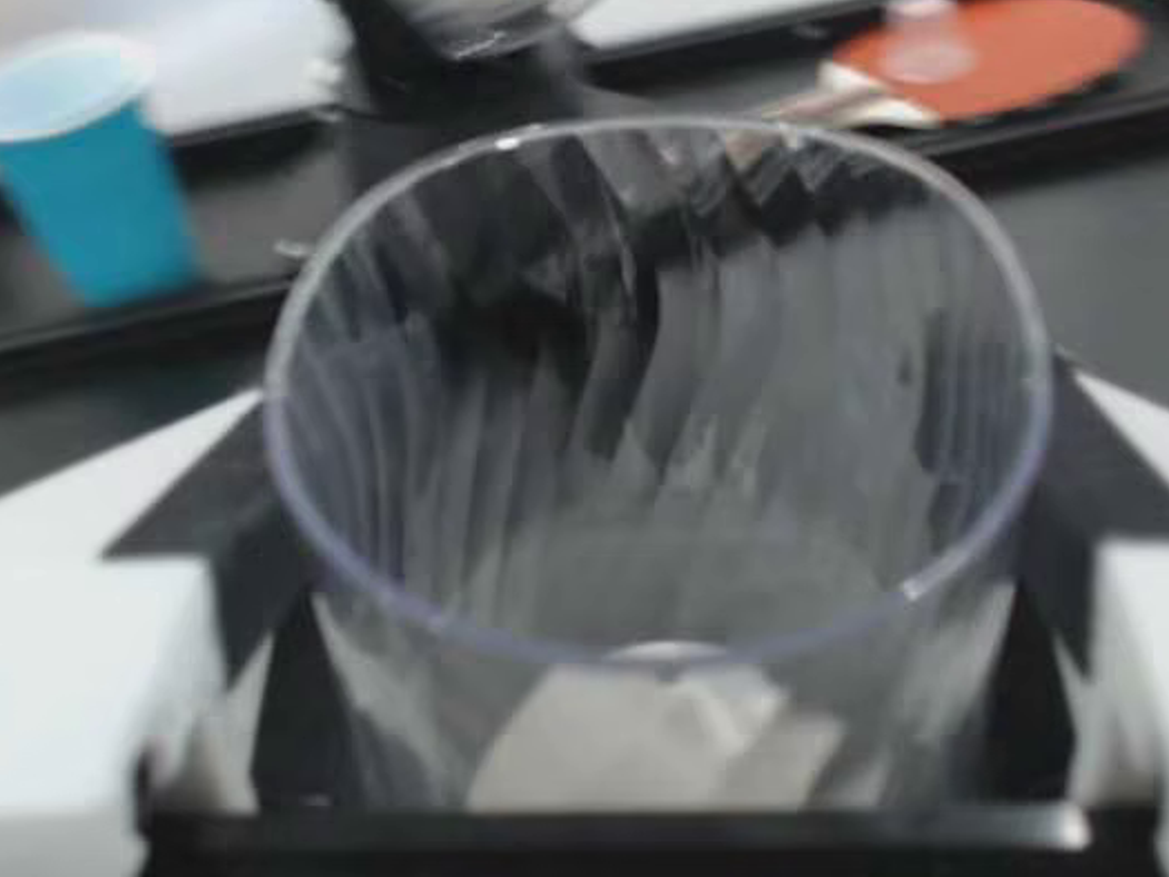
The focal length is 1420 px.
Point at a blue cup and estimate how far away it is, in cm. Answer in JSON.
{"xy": [87, 163], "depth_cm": 65.7}
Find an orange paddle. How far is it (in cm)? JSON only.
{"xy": [980, 52], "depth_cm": 79.3}
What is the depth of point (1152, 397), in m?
0.566
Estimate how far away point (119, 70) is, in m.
0.693
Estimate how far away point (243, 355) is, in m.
0.675
